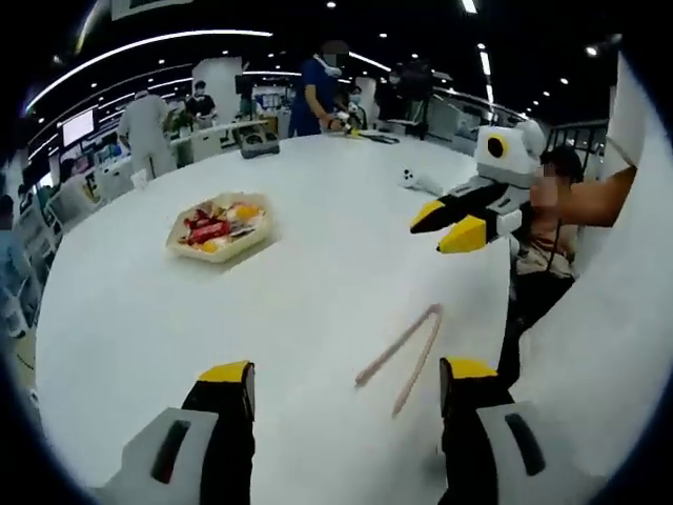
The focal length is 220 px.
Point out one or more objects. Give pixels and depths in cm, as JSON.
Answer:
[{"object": "hexagonal tray", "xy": [220, 226], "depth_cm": 32.8}, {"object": "broad white table", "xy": [263, 317], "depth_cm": 23.8}]

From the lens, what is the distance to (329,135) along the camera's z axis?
132.9 cm

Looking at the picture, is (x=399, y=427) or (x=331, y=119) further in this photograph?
(x=331, y=119)

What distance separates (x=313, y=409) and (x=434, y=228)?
212 millimetres

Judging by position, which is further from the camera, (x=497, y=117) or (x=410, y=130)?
(x=497, y=117)

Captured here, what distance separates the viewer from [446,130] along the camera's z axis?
4549 mm

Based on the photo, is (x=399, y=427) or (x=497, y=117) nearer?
(x=399, y=427)

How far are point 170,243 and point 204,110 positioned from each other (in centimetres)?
392.8

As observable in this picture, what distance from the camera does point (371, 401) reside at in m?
0.173

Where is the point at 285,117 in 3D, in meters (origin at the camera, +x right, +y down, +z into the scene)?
(-1.220, -3.016, 3.967)

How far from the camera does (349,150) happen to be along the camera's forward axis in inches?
37.02

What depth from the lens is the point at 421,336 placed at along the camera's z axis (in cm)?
23.3

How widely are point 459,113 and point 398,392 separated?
6194 millimetres

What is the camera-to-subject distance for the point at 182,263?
0.956ft

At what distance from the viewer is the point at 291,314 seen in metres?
0.246

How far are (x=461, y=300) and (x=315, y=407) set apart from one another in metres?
0.233

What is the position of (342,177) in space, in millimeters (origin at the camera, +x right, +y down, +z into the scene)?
(-1, -236, 618)

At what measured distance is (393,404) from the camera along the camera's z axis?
17.1 centimetres
